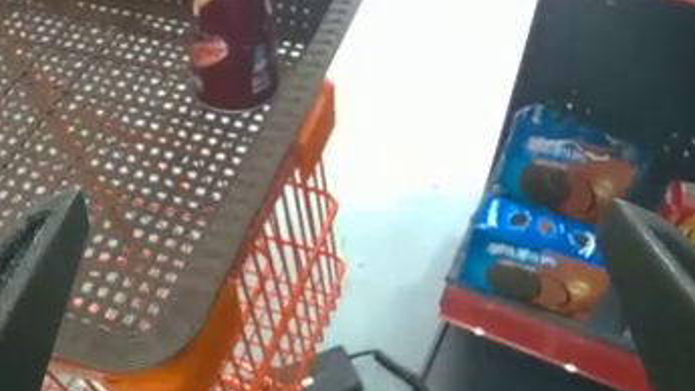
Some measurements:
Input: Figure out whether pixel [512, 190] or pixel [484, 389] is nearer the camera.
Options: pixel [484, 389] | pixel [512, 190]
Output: pixel [512, 190]
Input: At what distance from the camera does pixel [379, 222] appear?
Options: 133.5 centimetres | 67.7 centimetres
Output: 133.5 centimetres
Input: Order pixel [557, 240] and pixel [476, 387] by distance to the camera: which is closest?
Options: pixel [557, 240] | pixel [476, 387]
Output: pixel [557, 240]
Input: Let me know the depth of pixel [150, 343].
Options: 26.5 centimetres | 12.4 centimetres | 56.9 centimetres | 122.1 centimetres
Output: 26.5 centimetres
